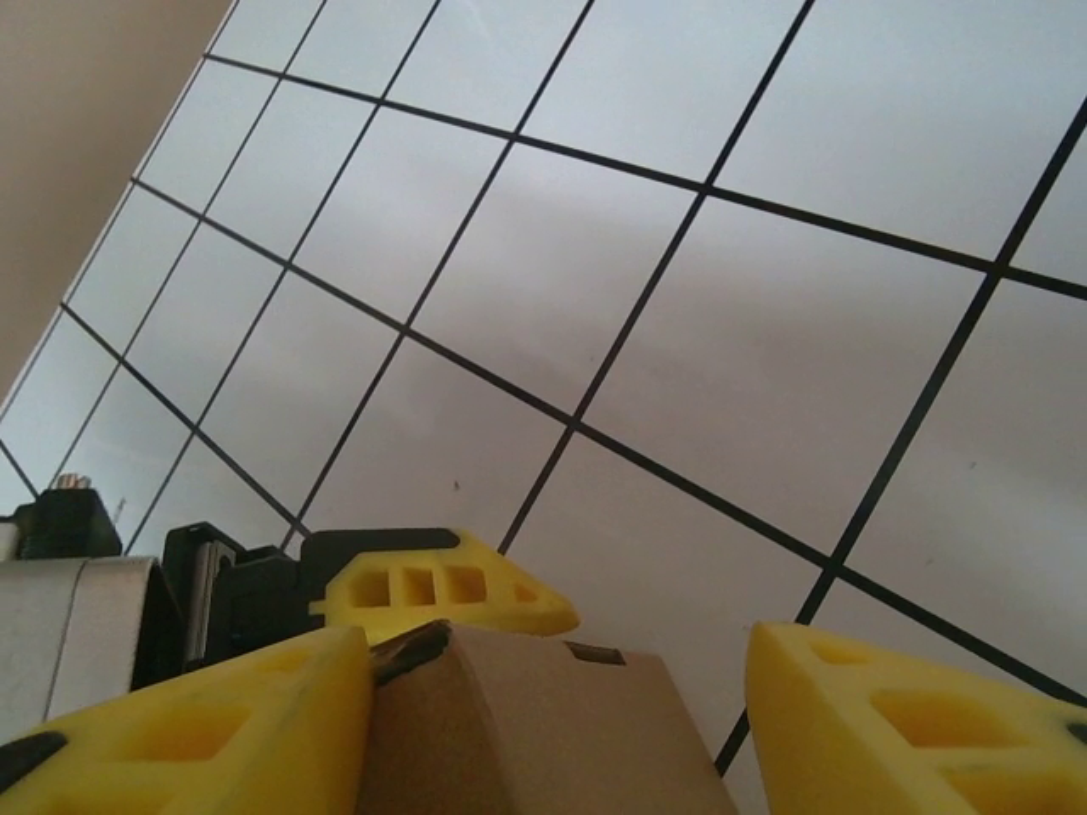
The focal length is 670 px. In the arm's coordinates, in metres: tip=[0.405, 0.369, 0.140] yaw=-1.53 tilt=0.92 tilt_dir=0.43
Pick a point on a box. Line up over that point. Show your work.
Box: at (493, 722)
Going straight down, the gripper lands at: (748, 664)
Offset right in the picture ~ -0.003 m
Offset up in the picture ~ -0.007 m
Picture right, in the arm's axes = (cos(yaw), sin(yaw)) = (cos(-1.53), sin(-1.53)) = (0.041, -0.999)
Picture up, in the arm's axes = (-sin(yaw), cos(yaw)) = (0.999, 0.041)
Move = offset right * picture right + offset up * picture up = -0.003 * (0.041, -0.999) + (-0.007) * (0.999, 0.041) = (-0.007, 0.003) m
New position = tip + move = (0.405, 0.369) + (-0.007, 0.003) = (0.398, 0.372) m
Distance to move = sqrt((-0.007)**2 + 0.003**2) = 0.008 m
Lined up already (within 0.02 m)? 0.008 < 0.02, so yes
